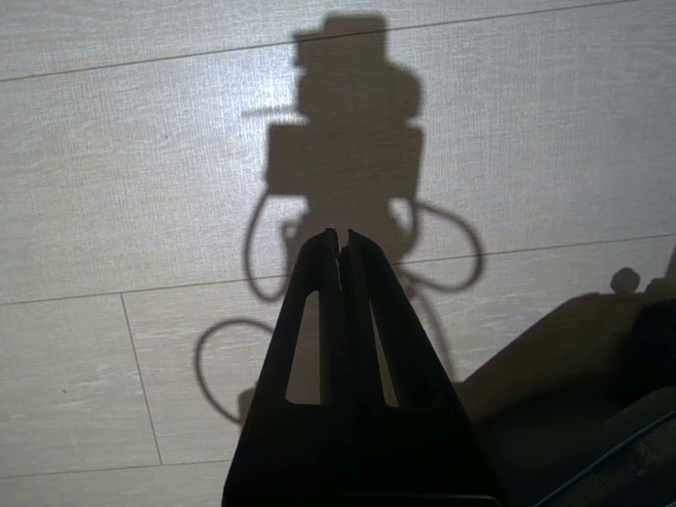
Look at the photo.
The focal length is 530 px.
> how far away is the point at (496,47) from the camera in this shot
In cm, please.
44 centimeters.
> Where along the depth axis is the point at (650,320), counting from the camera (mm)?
489 millimeters.
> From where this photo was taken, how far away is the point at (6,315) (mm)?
473 millimeters.
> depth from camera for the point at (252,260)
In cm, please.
47 centimeters.
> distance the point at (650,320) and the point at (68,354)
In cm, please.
54 centimeters.
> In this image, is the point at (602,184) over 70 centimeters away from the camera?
Nope.
